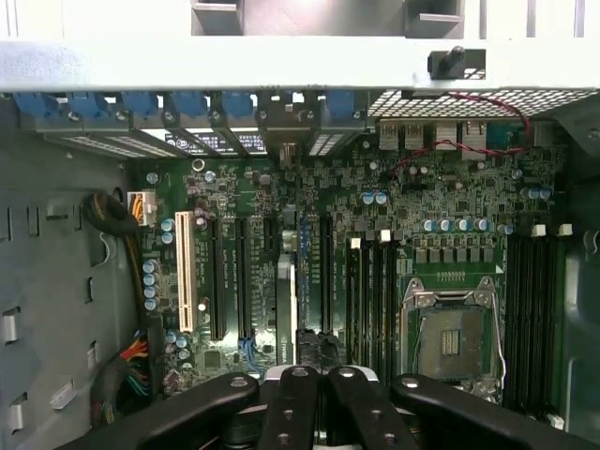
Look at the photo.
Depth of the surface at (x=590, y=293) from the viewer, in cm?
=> 26.7 centimetres
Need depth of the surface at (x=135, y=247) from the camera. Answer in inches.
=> 10.3 inches
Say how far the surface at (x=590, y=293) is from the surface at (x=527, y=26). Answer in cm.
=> 21.1 centimetres
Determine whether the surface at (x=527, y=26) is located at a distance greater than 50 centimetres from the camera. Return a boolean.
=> false
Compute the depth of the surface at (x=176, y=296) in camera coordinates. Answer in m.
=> 0.274 metres
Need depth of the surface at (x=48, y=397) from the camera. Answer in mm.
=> 175 millimetres
